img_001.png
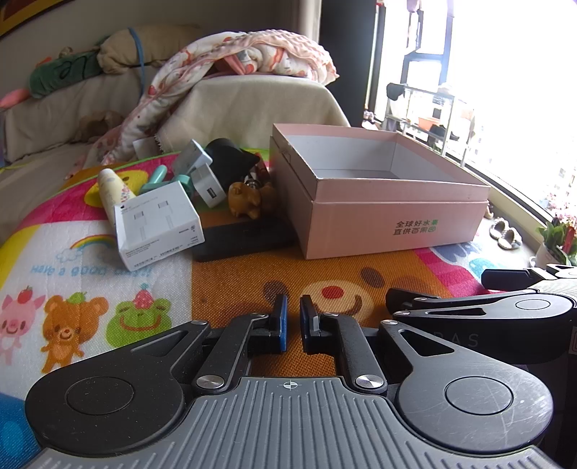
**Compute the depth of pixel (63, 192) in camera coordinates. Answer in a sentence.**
The depth at pixel (63, 192) is 28.1cm.

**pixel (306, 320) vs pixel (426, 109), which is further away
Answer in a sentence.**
Comparing how far pixel (306, 320) and pixel (426, 109) are from the camera, the farther is pixel (426, 109).

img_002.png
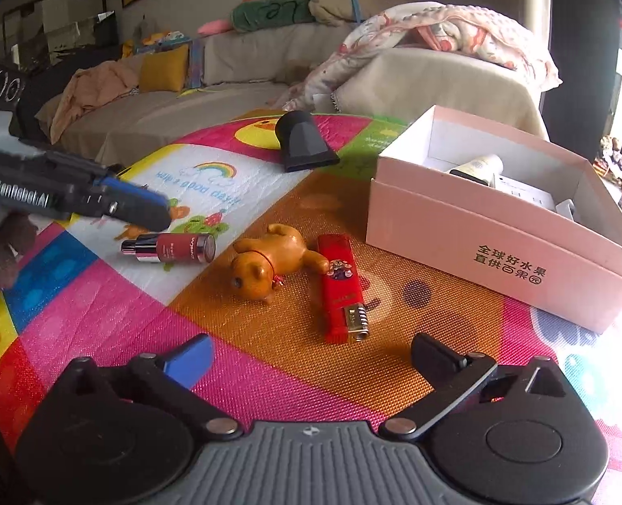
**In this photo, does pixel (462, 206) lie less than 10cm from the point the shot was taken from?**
No.

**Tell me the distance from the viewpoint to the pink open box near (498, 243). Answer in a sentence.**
Measured from the camera, the pink open box near (498, 243) is 15.3cm away.

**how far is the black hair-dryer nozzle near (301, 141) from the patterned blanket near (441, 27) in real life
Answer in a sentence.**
Going straight from the patterned blanket near (441, 27) to the black hair-dryer nozzle near (301, 141) covers 32.7cm.

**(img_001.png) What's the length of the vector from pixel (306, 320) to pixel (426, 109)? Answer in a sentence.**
The real-world distance between pixel (306, 320) and pixel (426, 109) is approximately 282.8cm.

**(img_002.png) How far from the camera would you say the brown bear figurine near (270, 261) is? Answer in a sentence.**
The brown bear figurine near (270, 261) appears at a camera distance of 16.5cm.

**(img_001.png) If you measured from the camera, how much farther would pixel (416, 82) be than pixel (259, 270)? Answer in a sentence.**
The difference in camera distance, pixel (416, 82) minus pixel (259, 270), is 222.0cm.

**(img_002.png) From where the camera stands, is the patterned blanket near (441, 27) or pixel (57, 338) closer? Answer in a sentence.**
Between the patterned blanket near (441, 27) and pixel (57, 338), the one more in the foreground is pixel (57, 338).

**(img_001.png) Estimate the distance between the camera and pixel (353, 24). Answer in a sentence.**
Seen from the camera, pixel (353, 24) lies at a depth of 76.0cm.

